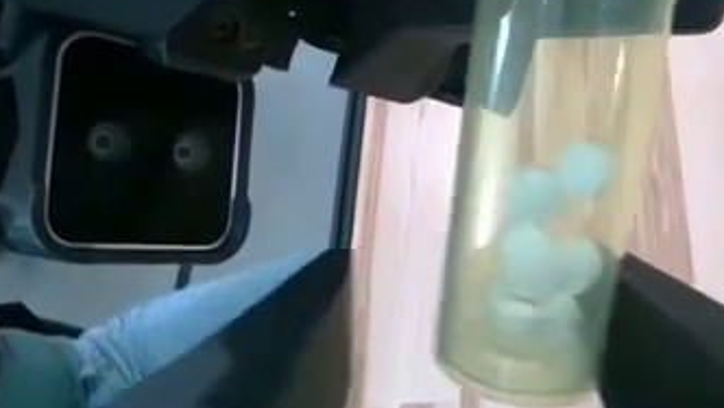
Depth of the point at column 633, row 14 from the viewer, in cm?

Its depth is about 8.3 cm.

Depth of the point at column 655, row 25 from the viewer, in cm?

Its depth is about 8.5 cm.

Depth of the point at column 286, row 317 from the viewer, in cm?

Its depth is about 8.1 cm.

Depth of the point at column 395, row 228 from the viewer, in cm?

Its depth is about 48.4 cm.

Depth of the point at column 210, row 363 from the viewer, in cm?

Its depth is about 7.0 cm.

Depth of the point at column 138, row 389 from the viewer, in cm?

Its depth is about 6.7 cm.

